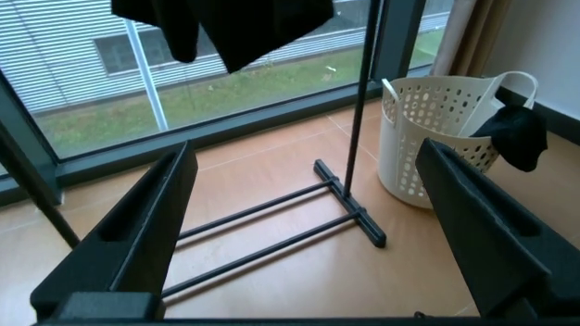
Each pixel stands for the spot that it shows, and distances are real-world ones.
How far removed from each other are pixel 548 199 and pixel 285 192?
902 millimetres

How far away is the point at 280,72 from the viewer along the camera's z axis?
1310 millimetres

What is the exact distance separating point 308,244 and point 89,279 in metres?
0.815

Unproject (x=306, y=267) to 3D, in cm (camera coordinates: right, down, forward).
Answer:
(4.5, 28.9, 83.8)

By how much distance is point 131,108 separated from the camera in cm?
113.8

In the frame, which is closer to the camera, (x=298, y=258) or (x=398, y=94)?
(x=298, y=258)

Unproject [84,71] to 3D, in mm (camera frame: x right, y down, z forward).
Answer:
(-697, -311, 1012)

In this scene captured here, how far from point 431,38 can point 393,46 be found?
313mm

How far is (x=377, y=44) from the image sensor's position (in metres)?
1.485

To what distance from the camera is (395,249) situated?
882 mm

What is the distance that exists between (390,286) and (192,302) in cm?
50.9

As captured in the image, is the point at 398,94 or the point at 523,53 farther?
the point at 523,53

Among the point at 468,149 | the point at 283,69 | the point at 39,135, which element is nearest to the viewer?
the point at 468,149

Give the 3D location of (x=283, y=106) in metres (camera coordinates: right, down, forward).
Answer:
(-0.031, -0.260, 1.379)

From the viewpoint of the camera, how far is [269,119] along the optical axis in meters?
1.305

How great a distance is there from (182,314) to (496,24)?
1.567 metres

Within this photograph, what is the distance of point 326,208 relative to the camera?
1004 millimetres

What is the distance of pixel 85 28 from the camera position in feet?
3.120

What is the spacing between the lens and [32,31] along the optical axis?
0.897 metres

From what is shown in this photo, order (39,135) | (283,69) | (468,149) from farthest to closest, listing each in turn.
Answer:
(283,69) > (39,135) > (468,149)

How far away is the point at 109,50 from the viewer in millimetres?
1013

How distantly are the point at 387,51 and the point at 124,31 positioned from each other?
1.110 m

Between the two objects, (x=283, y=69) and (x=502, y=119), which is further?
(x=283, y=69)
